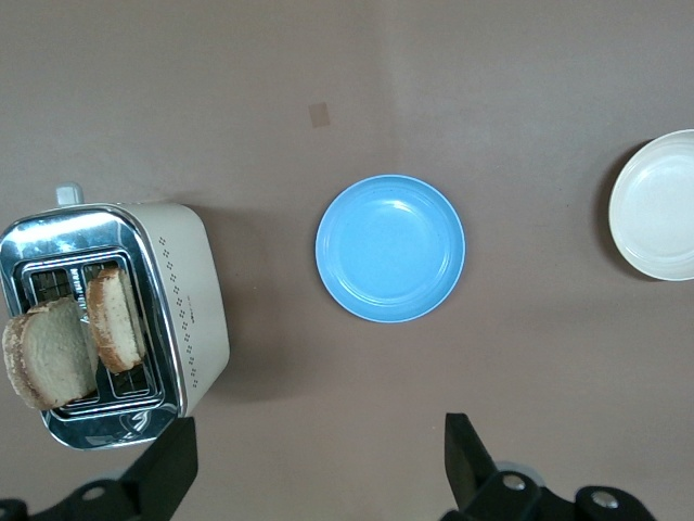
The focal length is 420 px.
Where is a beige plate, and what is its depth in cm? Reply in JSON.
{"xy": [657, 206], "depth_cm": 56.6}
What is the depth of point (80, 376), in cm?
42.6
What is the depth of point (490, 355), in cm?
60.7
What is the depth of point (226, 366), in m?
0.587
